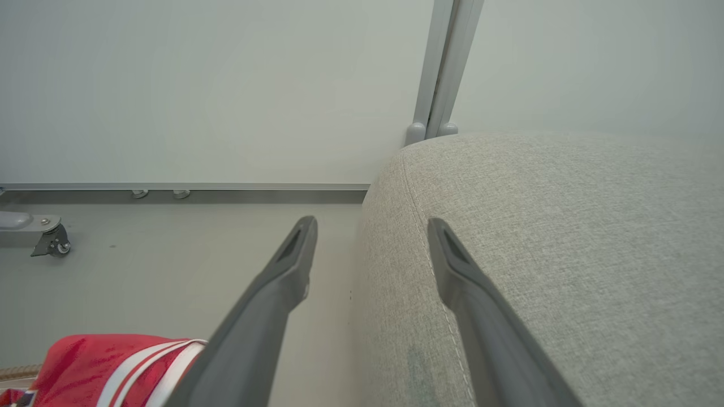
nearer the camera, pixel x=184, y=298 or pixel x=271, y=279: pixel x=271, y=279
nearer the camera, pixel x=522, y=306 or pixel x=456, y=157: pixel x=522, y=306
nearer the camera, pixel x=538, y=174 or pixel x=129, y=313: pixel x=538, y=174
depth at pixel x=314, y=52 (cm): 47.8
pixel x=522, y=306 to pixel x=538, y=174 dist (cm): 13.0
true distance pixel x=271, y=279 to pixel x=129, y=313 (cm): 59.8
